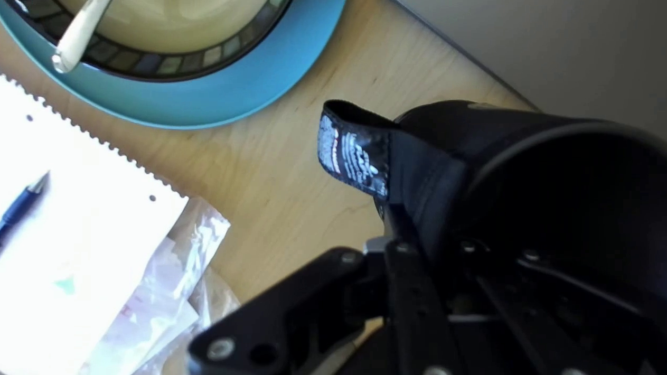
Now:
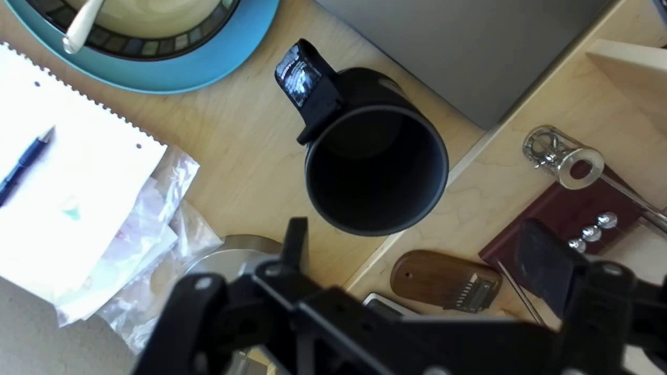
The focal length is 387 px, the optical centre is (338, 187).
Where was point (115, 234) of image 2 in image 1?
[121, 310]
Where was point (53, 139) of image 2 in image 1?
[46, 188]
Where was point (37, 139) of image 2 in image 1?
[26, 188]
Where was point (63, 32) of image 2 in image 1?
[55, 44]
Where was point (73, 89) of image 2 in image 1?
[72, 124]
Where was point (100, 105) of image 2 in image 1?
[106, 144]
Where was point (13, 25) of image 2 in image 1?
[9, 46]
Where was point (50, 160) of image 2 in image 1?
[42, 215]
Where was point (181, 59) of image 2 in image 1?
[211, 80]
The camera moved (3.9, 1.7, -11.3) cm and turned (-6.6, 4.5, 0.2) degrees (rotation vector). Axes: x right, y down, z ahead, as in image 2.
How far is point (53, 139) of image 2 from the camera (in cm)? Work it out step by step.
Same point in image 1: (46, 188)
Lens distortion: small
Corrected for the turn = (46, 188) rotated by (6.6, -4.5, -0.2) degrees = (-7, 143)
Parallax in x = -7 - 53 = -60 px
Pixels from centre = -7 - 338 = -345 px
Depth = (focal length * move right - pixels from centre * move ahead) / parallax = (387 * 3.9 - (-345) * (-11.3)) / (-60) = (1509.3 - 3898.5) / (-60) = -2389.2 / (-60) = 39.8 cm
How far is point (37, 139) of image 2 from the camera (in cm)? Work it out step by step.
Same point in image 1: (26, 188)
Lens distortion: small
Corrected for the turn = (26, 188) rotated by (6.6, -4.5, -0.2) degrees = (-30, 143)
Parallax in x = -30 - 37 = -67 px
Pixels from centre = -30 - 338 = -368 px
Depth = (focal length * move right - pixels from centre * move ahead) / parallax = (387 * 3.9 - (-368) * (-11.3)) / (-67) = (1509.3 - 4158.4) / (-67) = -2649.1 / (-67) = 39.5 cm
